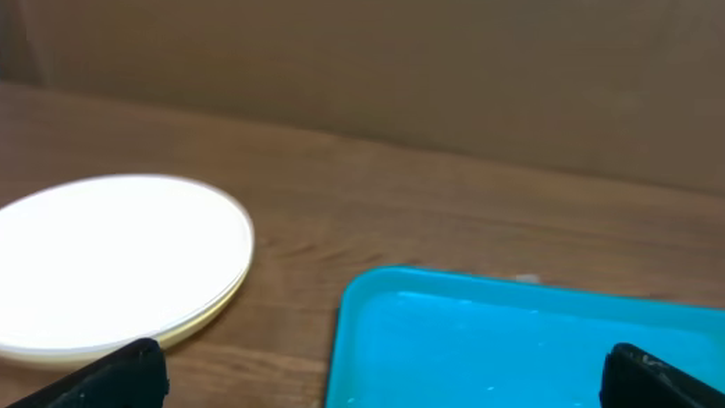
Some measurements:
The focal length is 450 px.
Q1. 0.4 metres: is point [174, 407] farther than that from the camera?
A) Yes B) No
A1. B

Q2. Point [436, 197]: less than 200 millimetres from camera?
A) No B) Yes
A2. A

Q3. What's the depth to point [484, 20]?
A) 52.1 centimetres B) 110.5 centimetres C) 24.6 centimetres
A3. A

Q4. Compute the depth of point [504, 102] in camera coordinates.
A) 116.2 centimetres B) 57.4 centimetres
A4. B

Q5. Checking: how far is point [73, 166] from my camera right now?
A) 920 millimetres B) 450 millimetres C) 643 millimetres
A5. B

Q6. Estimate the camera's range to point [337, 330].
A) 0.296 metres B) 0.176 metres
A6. A

